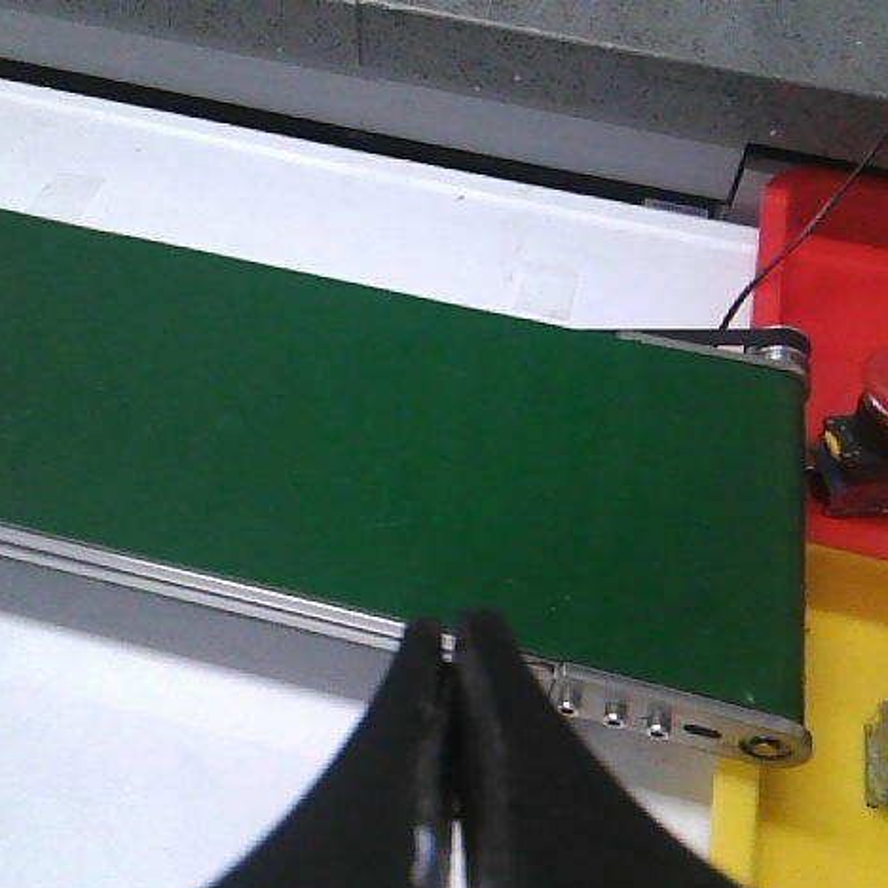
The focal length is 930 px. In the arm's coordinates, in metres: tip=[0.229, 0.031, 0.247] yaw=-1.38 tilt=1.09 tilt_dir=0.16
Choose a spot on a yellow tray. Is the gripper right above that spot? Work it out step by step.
Yellow tray: at (799, 835)
Where the gripper would land: below the image
Offset right in the image ≈ 0.128 m
Offset up in the image ≈ 0.059 m
Image right, in the arm's axes = (cos(yaw), sin(yaw)) = (cos(-1.38), sin(-1.38)) = (0.190, -0.982)
Image up, in the arm's axes = (-sin(yaw), cos(yaw)) = (0.982, 0.190)
Move = offset right · image right + offset up · image up = 0.128 · (0.190, -0.982) + 0.059 · (0.982, 0.190) = (0.082, -0.114) m
Target = tip + move = (0.229, 0.031) + (0.082, -0.114) = (0.311, -0.083) m
Length of the move = √(0.082² + (-0.114)²) = 0.140 m
Lined up (within 0.02 m)? 0.140 ≥ 0.02, so no
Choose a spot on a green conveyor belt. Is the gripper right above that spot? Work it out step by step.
Green conveyor belt: at (372, 450)
Where the gripper would land: below the image
Offset right in the image ≈ -0.023 m
Offset up in the image ≈ 0.170 m
Image right, in the arm's axes = (cos(yaw), sin(yaw)) = (cos(-1.38), sin(-1.38)) = (0.190, -0.982)
Image up, in the arm's axes = (-sin(yaw), cos(yaw)) = (0.982, 0.190)
Move = offset right · image right + offset up · image up = -0.023 · (0.190, -0.982) + 0.170 · (0.982, 0.190) = (0.163, 0.055) m
Target = tip + move = (0.229, 0.031) + (0.163, 0.055) = (0.392, 0.086) m
Length of the move = √(0.163² + 0.055²) = 0.172 m
Lined up (within 0.02 m)? 0.172 ≥ 0.02, so no
